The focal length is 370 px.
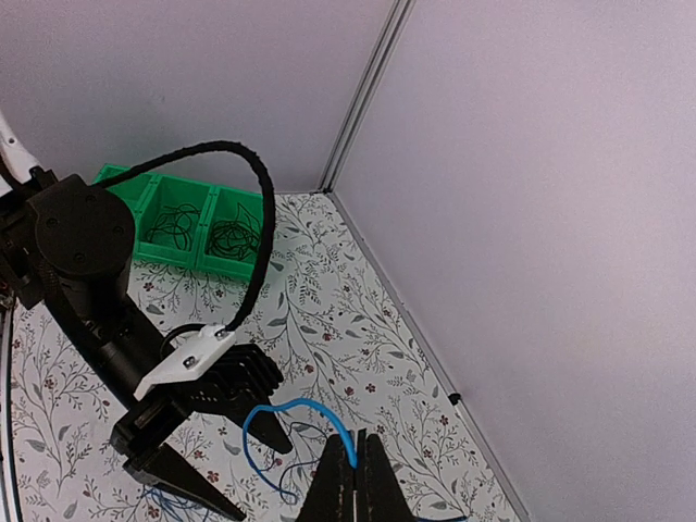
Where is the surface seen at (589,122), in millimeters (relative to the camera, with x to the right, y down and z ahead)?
(324, -184, 405)

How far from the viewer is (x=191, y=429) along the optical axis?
17.39 inches

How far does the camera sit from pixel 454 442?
0.567m

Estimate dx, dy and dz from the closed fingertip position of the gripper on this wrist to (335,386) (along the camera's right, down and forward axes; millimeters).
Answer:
(-24, 153, 479)

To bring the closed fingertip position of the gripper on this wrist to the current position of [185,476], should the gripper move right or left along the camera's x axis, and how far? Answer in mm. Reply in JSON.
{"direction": "left", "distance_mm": 99}

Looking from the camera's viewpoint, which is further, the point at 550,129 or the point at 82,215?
the point at 550,129

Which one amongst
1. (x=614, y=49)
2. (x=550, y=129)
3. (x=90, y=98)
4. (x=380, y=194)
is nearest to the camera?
(x=614, y=49)

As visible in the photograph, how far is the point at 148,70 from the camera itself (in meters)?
0.561

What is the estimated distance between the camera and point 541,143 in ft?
1.562

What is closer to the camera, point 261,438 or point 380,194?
point 261,438

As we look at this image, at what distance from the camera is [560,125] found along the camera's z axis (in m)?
0.444

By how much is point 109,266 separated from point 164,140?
0.650 metres

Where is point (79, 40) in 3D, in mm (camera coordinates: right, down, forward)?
(-473, -382, 451)

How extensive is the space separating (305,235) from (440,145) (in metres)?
0.342

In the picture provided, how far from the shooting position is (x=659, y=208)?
34.1 centimetres

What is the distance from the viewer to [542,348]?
504 millimetres

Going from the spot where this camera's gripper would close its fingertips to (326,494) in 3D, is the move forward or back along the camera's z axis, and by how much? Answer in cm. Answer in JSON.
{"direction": "back", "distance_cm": 2.9}

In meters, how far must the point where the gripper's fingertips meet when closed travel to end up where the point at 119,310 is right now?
0.186

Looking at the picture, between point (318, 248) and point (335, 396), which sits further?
point (318, 248)

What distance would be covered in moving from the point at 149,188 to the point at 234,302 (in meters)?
0.269

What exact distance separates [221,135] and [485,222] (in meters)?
0.568

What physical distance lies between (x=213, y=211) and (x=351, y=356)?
1.163ft

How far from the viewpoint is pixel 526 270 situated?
1.716 ft

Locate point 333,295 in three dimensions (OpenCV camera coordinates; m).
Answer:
(-0.031, 0.070, 0.707)

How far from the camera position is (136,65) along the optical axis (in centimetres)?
54.4

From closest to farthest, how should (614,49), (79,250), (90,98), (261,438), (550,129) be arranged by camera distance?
(79,250) < (261,438) < (614,49) < (550,129) < (90,98)

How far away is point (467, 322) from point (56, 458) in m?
0.682
